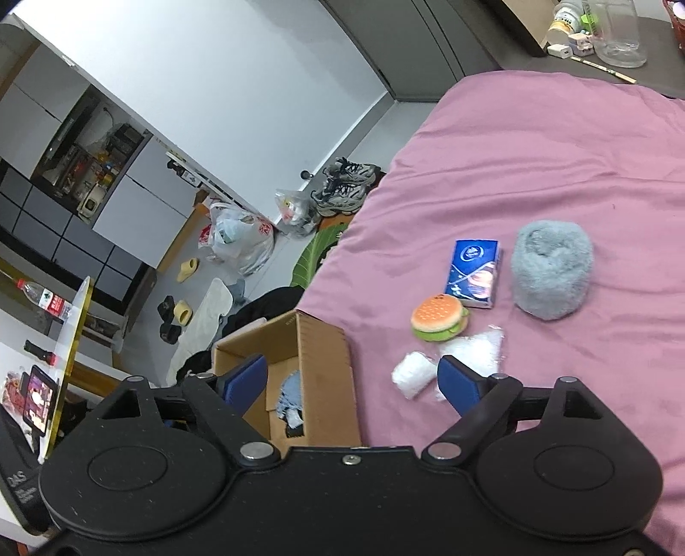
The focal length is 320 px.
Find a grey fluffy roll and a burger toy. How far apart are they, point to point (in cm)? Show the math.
Grey fluffy roll: at (552, 270), depth: about 21.9 cm
Burger toy: at (438, 317), depth: about 29.4 cm
Gap across the image: about 8.9 cm
Depth gap = 29.4 - 21.9 = 7.5 cm
Total distance = sqrt(gap across the image^2 + depth gap^2) = sqrt(8.9^2 + 7.5^2) = 11.6 cm
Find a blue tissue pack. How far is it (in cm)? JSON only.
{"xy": [473, 273], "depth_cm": 30.6}
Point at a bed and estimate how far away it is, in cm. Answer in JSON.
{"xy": [557, 171], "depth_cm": 30.2}
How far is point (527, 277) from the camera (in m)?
0.235
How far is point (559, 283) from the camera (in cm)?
21.5
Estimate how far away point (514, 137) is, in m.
0.355
